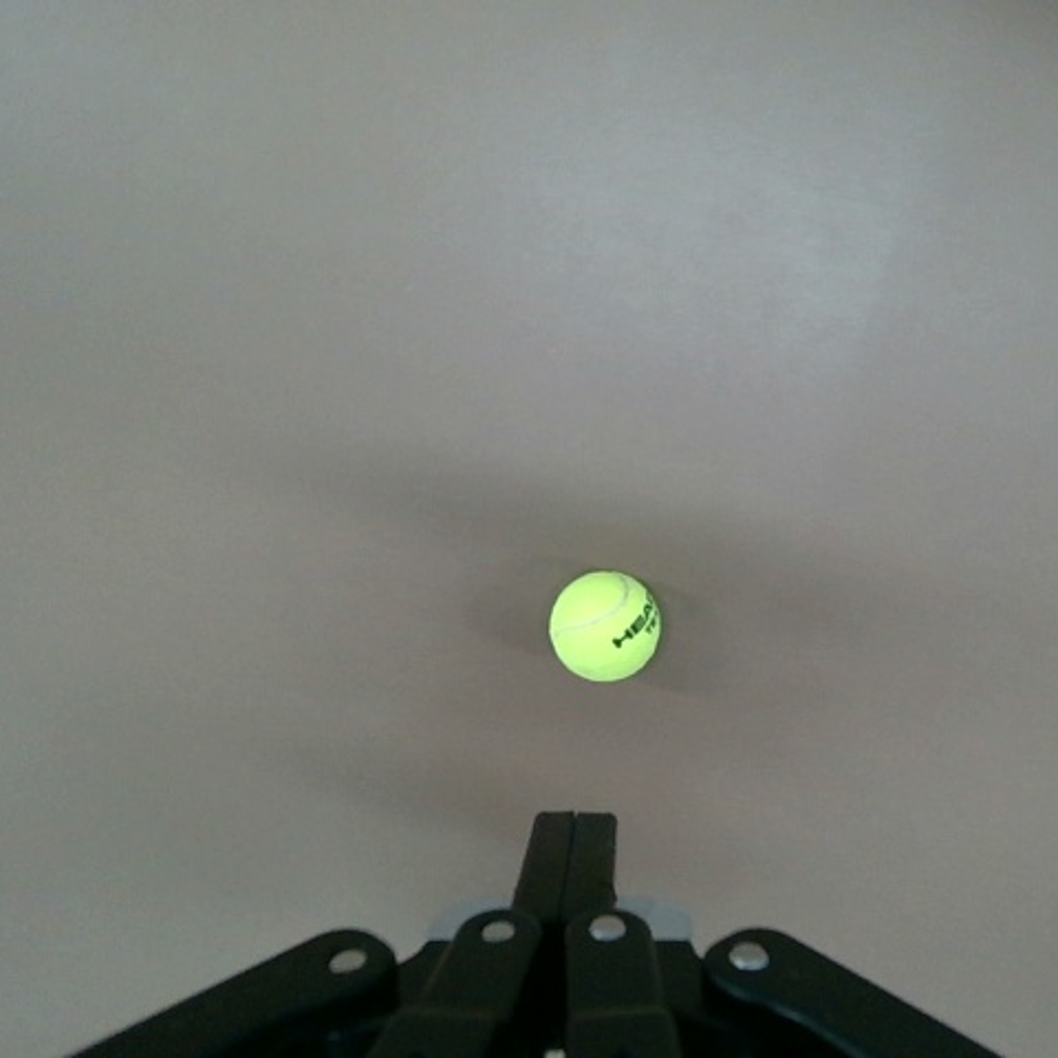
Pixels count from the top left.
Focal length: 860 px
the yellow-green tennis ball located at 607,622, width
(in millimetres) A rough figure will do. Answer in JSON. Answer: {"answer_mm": 61}
